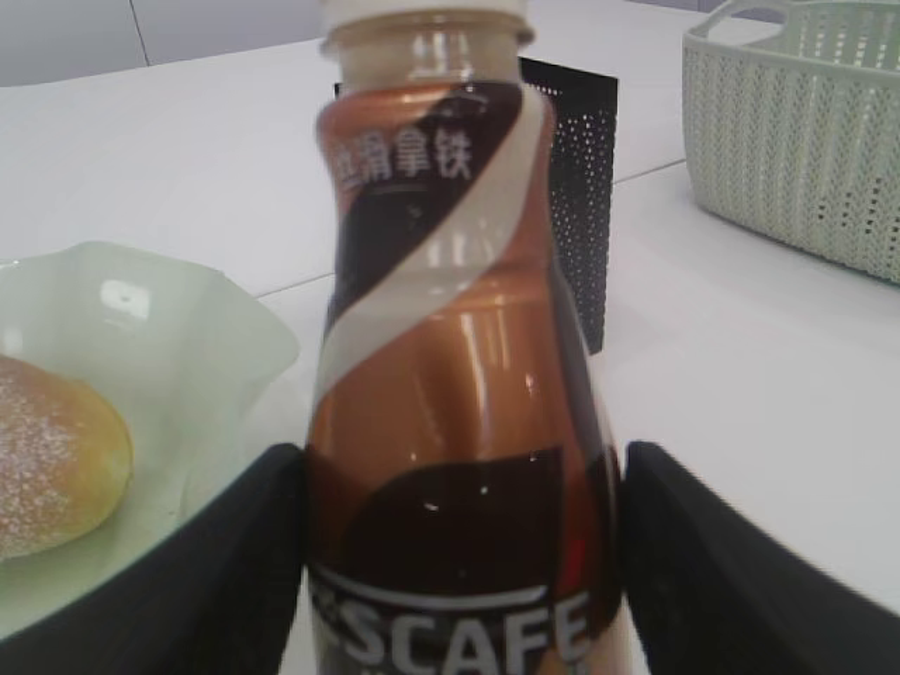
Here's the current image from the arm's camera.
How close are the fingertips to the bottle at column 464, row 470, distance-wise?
0.030 metres
